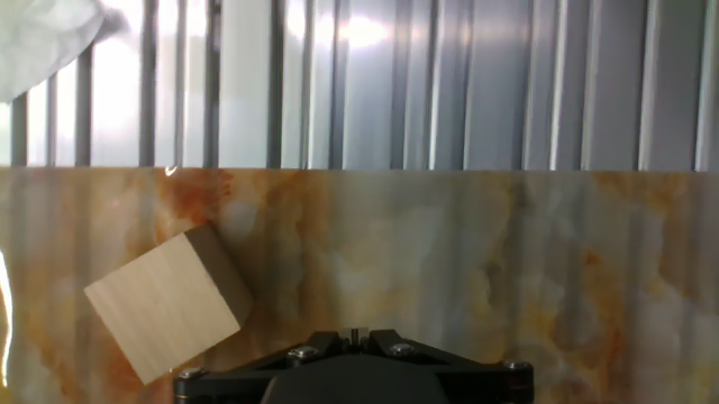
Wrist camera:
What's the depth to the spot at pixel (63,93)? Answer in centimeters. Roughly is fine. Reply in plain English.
The spot at pixel (63,93) has a depth from the camera of 32 centimeters.
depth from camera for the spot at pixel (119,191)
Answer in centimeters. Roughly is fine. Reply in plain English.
Looking through the camera, the spot at pixel (119,191) is about 32 centimeters away.
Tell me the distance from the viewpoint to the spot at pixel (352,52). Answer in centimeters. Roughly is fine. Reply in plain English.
From the lens, the spot at pixel (352,52) is about 33 centimeters away.
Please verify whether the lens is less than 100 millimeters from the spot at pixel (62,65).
no
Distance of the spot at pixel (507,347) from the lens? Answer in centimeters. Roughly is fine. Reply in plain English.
The spot at pixel (507,347) sits 34 centimeters from the camera.
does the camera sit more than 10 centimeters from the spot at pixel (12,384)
yes
